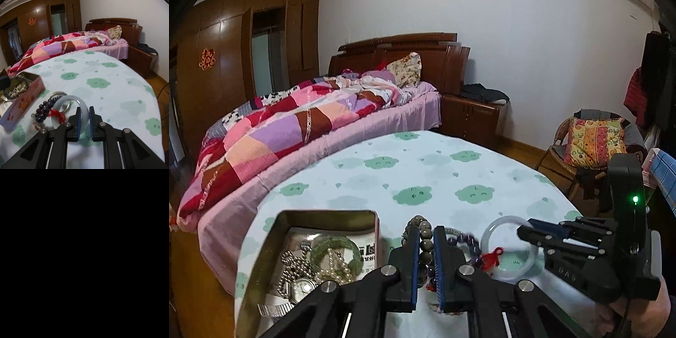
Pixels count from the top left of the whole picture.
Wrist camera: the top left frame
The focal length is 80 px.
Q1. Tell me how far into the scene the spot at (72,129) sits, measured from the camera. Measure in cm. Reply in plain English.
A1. It's about 6.9 cm away.

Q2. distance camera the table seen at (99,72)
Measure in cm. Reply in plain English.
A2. Depth: 27.0 cm.

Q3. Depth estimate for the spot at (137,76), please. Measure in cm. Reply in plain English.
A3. The depth is 23.6 cm.

